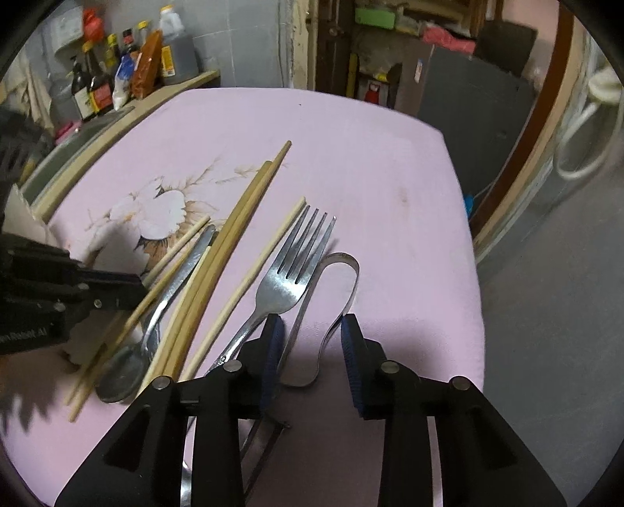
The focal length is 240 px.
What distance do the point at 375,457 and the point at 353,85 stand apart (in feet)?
5.435

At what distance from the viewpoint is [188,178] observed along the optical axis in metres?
0.191

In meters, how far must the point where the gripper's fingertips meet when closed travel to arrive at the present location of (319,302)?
0.014

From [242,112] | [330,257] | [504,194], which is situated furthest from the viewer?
[504,194]

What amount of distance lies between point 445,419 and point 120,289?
0.567ft

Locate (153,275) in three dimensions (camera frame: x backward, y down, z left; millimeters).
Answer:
(-142, 11, 109)

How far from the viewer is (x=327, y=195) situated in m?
0.180

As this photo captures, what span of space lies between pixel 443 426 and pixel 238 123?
0.312m

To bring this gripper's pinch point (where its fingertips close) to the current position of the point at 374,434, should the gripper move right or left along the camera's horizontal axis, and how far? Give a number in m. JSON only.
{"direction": "right", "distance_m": 0.032}

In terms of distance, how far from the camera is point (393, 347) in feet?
0.391

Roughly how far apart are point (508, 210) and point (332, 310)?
80.4 centimetres

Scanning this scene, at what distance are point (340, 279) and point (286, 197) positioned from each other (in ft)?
0.260

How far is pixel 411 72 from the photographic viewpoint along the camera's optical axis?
739 millimetres

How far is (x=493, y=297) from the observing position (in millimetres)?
714

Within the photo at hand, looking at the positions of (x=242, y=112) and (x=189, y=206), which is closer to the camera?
(x=189, y=206)

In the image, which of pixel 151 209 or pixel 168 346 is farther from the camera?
pixel 151 209

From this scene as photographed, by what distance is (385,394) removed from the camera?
0.217ft

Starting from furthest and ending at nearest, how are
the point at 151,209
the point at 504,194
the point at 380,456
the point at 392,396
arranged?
the point at 504,194 > the point at 151,209 > the point at 380,456 > the point at 392,396

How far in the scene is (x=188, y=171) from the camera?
0.647 ft

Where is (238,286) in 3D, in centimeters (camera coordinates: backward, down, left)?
(-14.0, 1.6, 4.3)

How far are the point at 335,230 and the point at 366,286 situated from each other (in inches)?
1.76

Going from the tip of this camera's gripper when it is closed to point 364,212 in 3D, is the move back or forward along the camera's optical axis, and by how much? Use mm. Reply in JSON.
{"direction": "forward", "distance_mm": 42}

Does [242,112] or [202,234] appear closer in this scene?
[202,234]

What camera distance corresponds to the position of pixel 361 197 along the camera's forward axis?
0.591ft

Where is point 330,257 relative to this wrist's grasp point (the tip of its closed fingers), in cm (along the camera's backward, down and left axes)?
(-2.1, -3.8, -1.2)

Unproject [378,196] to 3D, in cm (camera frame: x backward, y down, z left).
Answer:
(-18.1, -5.1, -5.5)

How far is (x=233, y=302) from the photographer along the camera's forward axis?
5.25 inches
